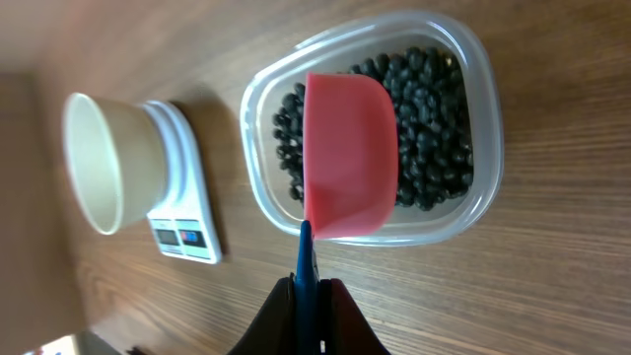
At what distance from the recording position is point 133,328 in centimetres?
71.1

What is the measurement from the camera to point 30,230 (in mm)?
898

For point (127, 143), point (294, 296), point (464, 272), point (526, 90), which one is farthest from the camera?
point (127, 143)

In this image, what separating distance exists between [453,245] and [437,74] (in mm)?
122

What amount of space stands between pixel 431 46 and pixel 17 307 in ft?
3.94

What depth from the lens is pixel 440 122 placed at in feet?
0.57

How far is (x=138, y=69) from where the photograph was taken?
1.562 ft

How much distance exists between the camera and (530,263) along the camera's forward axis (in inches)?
7.76

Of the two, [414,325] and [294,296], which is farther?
[414,325]

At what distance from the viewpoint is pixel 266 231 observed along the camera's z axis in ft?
1.16

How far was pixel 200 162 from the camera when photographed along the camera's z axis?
41.1cm

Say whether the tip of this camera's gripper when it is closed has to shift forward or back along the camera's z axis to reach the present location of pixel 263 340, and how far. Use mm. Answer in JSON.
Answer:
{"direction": "back", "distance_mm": 35}

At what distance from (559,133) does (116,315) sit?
93.2cm

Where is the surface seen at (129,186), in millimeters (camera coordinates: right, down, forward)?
(-193, 11, 335)

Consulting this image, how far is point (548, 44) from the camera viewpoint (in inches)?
6.82

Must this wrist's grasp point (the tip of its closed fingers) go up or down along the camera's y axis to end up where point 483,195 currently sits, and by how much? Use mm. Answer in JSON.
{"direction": "up", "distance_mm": 26}

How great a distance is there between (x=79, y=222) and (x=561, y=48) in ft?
3.36

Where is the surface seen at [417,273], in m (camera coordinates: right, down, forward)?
(0.082, 0.075, 0.247)

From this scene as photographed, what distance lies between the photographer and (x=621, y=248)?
169mm

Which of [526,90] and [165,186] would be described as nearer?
[526,90]

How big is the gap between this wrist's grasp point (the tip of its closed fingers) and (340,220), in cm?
4.2

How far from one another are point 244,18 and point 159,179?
0.20 meters

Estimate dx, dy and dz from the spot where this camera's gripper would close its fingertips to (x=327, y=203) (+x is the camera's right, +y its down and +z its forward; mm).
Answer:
(7, -24, 34)

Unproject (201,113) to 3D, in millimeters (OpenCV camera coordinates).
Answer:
(-136, -77, 392)

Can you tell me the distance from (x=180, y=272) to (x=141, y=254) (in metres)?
0.15

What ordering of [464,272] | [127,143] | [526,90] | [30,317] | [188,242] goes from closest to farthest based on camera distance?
[526,90] < [464,272] < [127,143] < [188,242] < [30,317]
